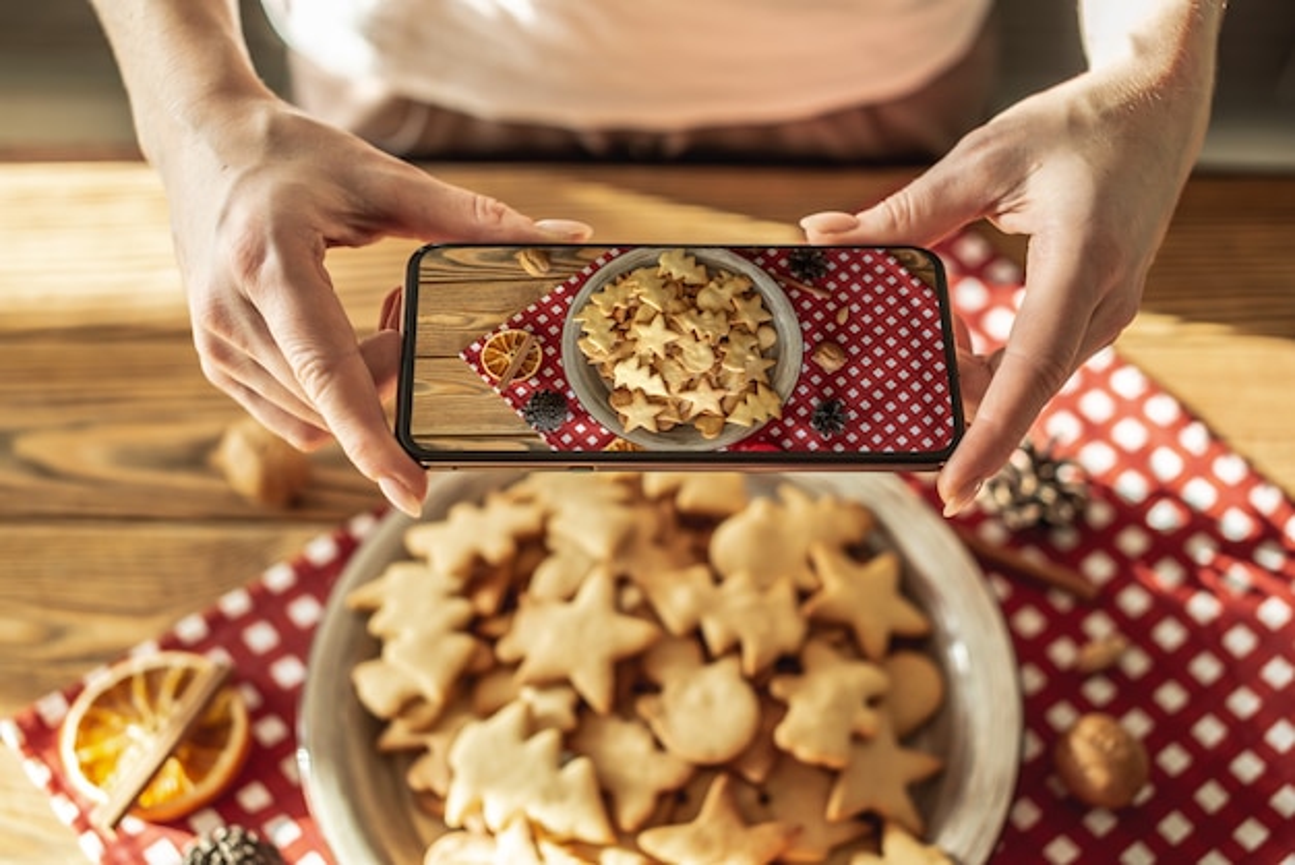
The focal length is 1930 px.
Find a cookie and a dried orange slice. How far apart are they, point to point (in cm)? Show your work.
Cookie: pixel (522, 779), depth ≈ 63.2 cm
Dried orange slice: pixel (141, 723), depth ≈ 65.9 cm
Offset across the image ≈ 13.2 cm
Depth offset = 65.9 - 63.2 = 2.7 cm
Total distance = √(offset across the image² + depth offset²) = √(13.2² + 2.7²) = 13.5 cm
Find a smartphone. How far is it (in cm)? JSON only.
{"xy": [677, 356], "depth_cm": 54.5}
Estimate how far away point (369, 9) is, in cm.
72.3
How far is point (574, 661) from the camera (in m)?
0.647
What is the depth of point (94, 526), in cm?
70.9
